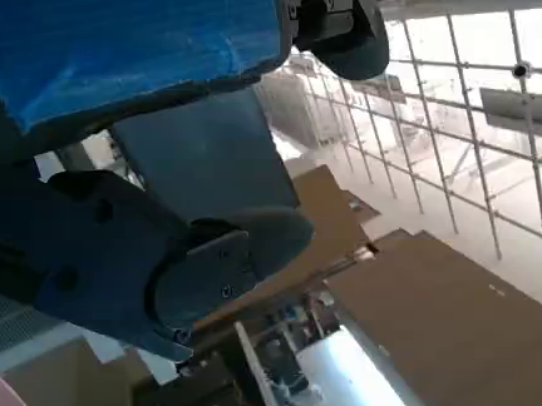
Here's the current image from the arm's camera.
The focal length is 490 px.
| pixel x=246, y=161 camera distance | 1.45 m. |
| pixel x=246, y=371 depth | 3.05 m. |
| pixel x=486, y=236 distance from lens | 3.69 m. |
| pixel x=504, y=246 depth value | 3.49 m. |
